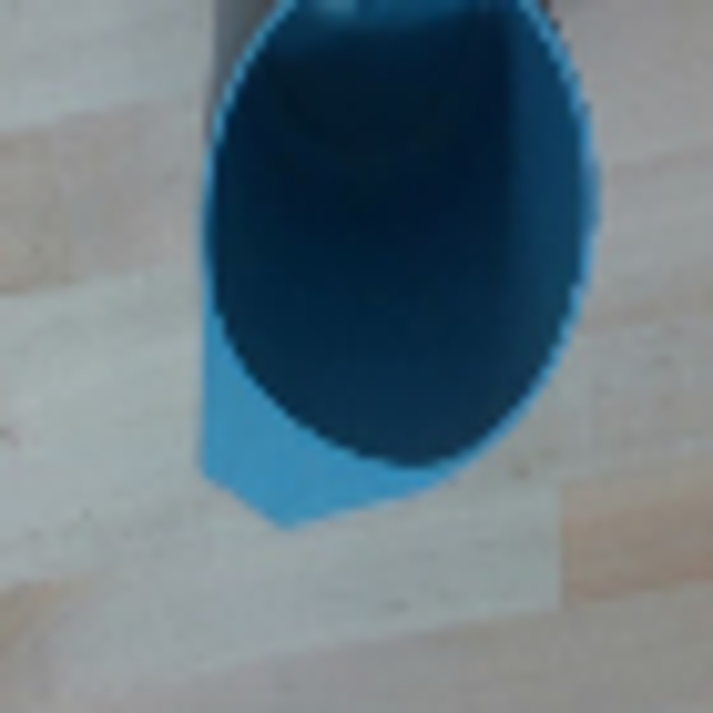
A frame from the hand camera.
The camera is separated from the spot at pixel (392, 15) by 334 mm.
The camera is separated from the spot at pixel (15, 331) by 351 mm.
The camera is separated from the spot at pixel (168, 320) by 352 mm.
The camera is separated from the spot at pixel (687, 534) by 390 mm.
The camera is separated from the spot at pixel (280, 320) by 273 mm.
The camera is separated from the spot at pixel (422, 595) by 392 mm.
